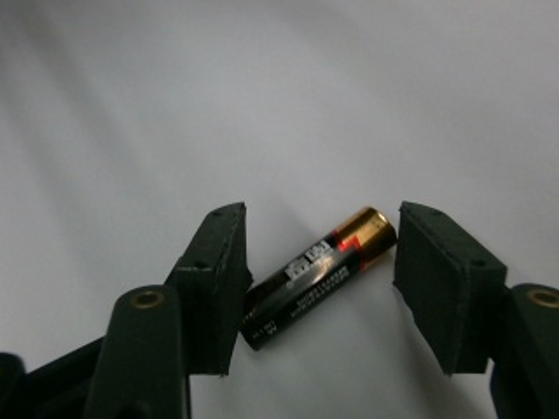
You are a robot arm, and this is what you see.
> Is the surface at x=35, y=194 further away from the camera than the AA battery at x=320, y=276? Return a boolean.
true
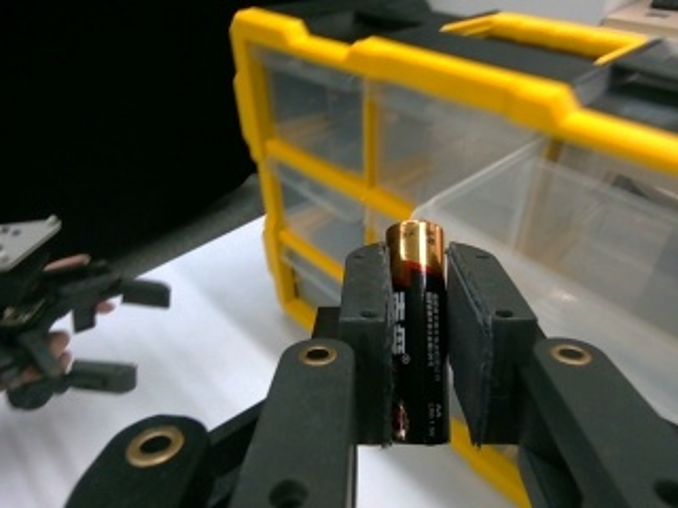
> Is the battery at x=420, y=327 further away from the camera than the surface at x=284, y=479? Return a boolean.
true
